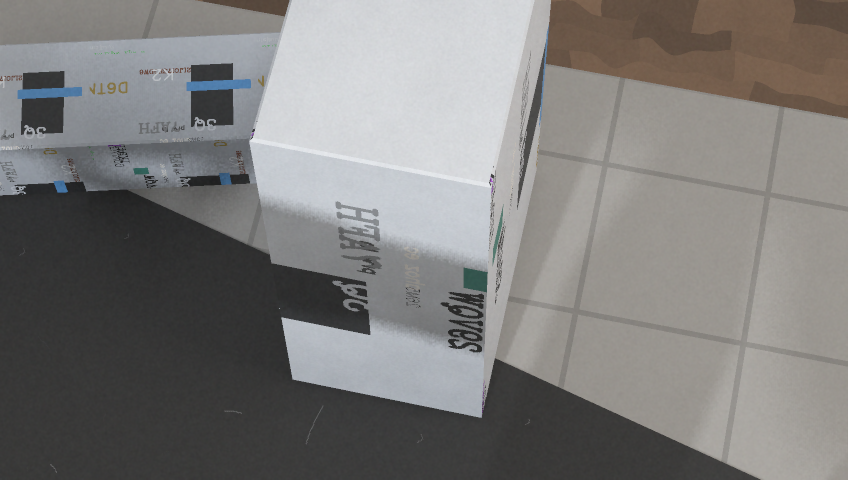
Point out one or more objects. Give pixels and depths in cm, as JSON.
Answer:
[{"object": "box", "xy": [399, 188], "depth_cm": 55.4}]

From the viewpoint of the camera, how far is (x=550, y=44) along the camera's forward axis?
1.794 meters

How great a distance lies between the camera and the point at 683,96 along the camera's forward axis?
0.747 metres

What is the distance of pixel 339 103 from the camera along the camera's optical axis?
0.552 metres

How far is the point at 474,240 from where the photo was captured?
573mm

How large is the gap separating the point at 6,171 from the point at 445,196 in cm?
22.0

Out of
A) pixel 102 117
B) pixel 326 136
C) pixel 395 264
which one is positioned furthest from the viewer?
pixel 102 117

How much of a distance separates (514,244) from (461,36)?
0.143 metres

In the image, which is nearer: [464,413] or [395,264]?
[395,264]

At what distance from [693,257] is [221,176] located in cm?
16.3

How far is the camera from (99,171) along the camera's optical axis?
2.360ft

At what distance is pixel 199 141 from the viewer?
0.703 m

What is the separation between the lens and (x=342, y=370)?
684 mm

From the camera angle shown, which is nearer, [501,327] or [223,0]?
[501,327]

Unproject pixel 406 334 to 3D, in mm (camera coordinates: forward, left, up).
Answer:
(645, 5, -29)

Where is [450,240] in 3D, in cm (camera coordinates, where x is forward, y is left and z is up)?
(57.6, -0.7, 0.0)

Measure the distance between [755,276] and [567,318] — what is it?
66 millimetres

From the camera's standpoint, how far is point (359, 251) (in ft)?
1.956
